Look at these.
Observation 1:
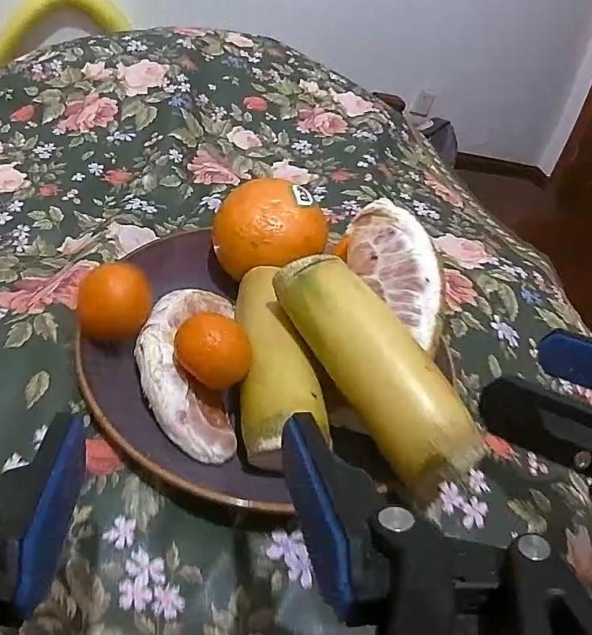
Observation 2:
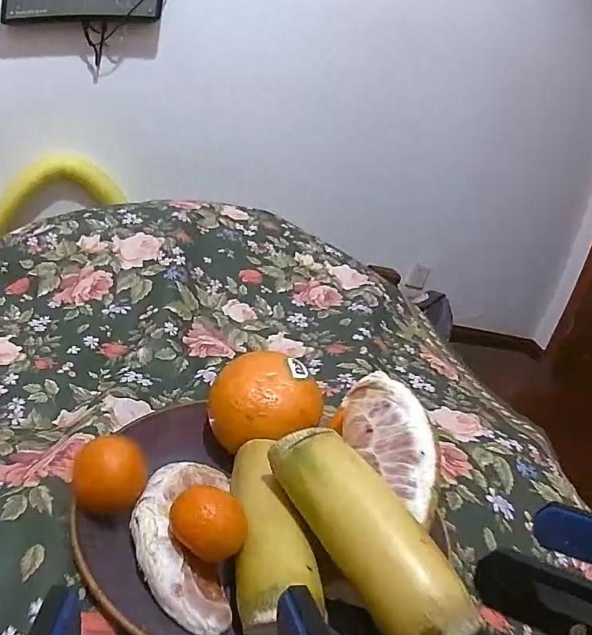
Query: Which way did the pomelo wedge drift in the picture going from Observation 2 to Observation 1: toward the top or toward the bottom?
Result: toward the top
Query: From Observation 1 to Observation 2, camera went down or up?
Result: up
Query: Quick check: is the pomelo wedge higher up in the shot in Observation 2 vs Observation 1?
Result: no
